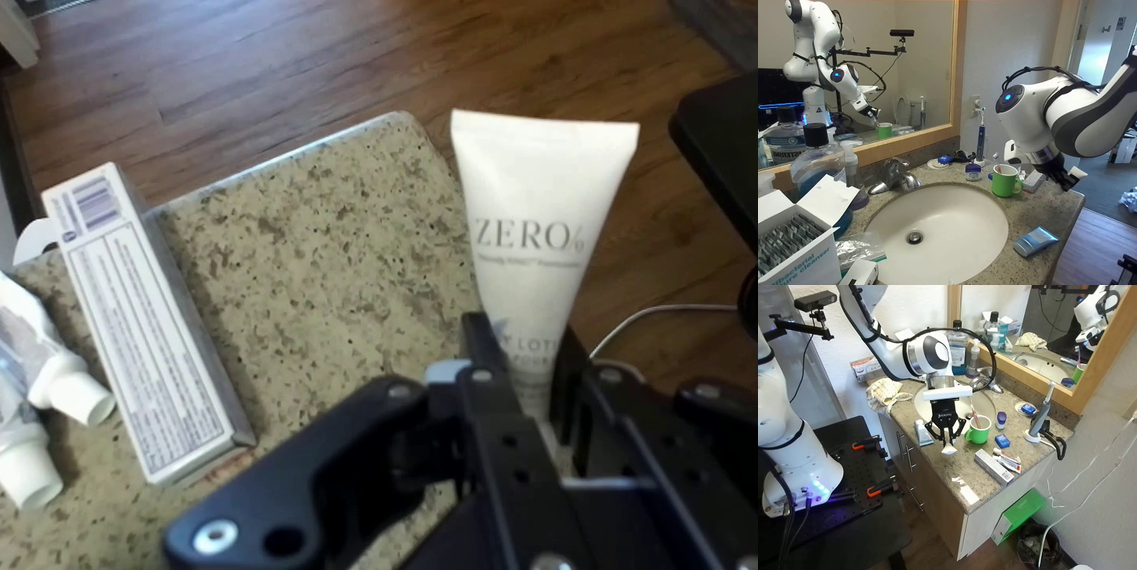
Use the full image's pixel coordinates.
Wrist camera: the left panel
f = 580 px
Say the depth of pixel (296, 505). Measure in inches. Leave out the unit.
3.5
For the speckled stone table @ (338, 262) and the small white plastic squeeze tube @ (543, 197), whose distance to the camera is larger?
speckled stone table
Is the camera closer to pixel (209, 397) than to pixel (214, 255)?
yes
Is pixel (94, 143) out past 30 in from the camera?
yes
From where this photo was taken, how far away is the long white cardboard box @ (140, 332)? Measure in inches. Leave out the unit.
9.2
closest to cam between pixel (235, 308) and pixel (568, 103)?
pixel (235, 308)
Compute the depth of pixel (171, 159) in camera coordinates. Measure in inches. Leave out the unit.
50.9
